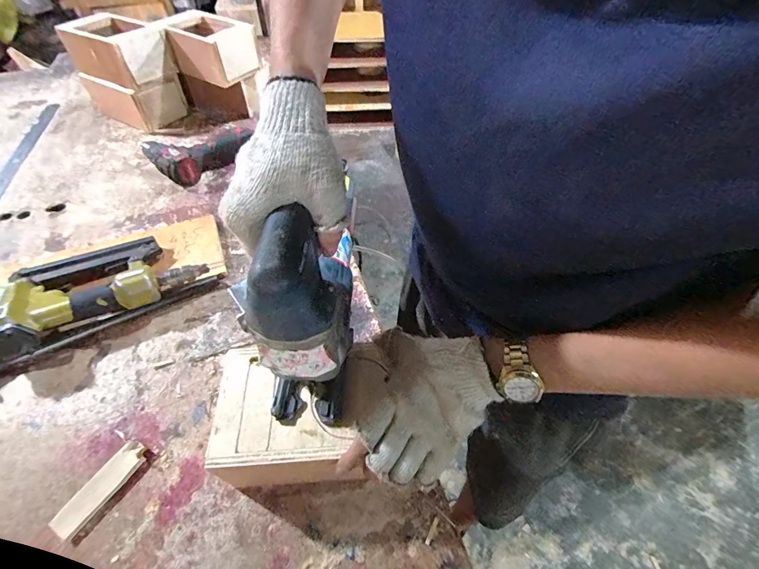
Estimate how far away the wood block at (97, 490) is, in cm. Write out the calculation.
Opposite edges: (142, 444), (56, 534)
Real size ≈ 13.3 cm
Size in the image = √((142 - 56)² + (534 - 444)²) = 124 px
Focal length ≈ 370 px
Depth = focal length × real size / size in the image = 370 × 13.3 / 124 = 39.7 cm
